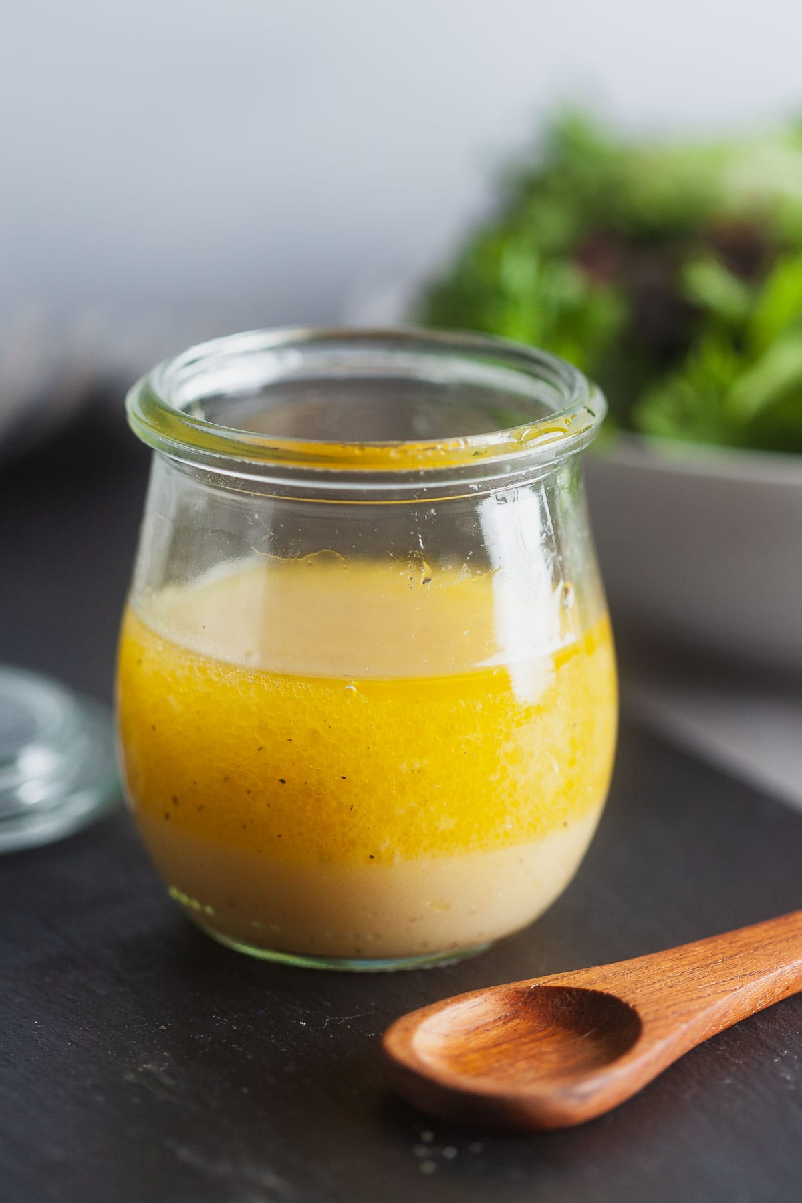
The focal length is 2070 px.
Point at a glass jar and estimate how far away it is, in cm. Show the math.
Position in the image: (363, 643)
Endpoints: (363, 335), (368, 965)
Span in pixels = √((368 - 363)² + (965 - 335)²) = 630 px
True span ≈ 9.0 cm
Distance from the camera = focal length × true span / span in pixels = 2070 × 9.0 / 630 = 29.6 cm
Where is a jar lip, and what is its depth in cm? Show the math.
Position in the image: (365, 456)
Endpoints: (126, 406), (606, 409)
Span in pixels = √((606 - 126)² + (409 - 406)²) = 480 px
True span ≈ 6.8 cm
Distance from the camera = focal length × true span / span in pixels = 2070 × 6.8 / 480 = 29.3 cm
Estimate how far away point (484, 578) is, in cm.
29.3
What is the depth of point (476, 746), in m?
0.291
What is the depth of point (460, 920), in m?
0.300
